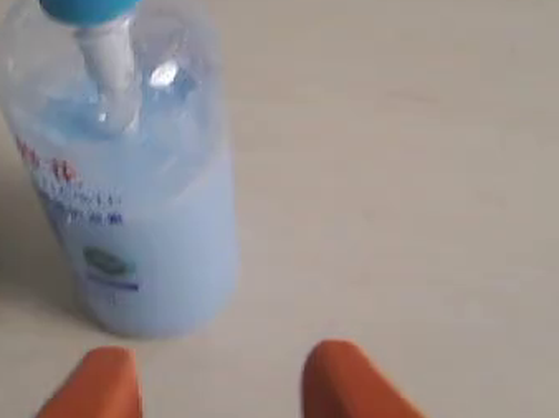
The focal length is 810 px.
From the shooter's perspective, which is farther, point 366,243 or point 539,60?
point 539,60

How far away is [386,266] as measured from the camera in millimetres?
433

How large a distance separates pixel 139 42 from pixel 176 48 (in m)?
0.014

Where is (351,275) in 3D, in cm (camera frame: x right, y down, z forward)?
(3.7, 3.4, 43.0)

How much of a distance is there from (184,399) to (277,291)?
0.241 ft

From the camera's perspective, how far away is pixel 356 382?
103mm

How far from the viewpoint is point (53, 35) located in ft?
0.907

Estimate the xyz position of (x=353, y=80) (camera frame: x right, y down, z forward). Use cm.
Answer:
(4.6, -8.0, 51.1)

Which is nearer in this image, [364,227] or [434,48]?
[364,227]

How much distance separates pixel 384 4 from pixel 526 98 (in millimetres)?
116

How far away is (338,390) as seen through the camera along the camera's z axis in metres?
0.101

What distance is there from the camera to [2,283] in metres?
0.428

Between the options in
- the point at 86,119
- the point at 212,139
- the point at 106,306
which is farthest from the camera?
the point at 106,306

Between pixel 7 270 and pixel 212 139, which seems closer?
pixel 212 139

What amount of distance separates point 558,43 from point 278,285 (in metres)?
0.246

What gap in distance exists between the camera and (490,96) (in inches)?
19.75

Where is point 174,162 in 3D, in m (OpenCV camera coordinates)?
(-0.039, -0.017, 0.303)

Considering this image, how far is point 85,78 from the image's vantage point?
277 mm

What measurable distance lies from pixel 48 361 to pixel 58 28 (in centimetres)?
19.3

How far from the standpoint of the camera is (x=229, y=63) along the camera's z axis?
520 millimetres

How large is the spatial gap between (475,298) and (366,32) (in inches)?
7.87

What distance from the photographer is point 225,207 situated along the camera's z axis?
354 millimetres

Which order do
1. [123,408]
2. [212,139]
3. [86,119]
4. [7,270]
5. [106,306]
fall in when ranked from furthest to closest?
1. [7,270]
2. [106,306]
3. [212,139]
4. [86,119]
5. [123,408]
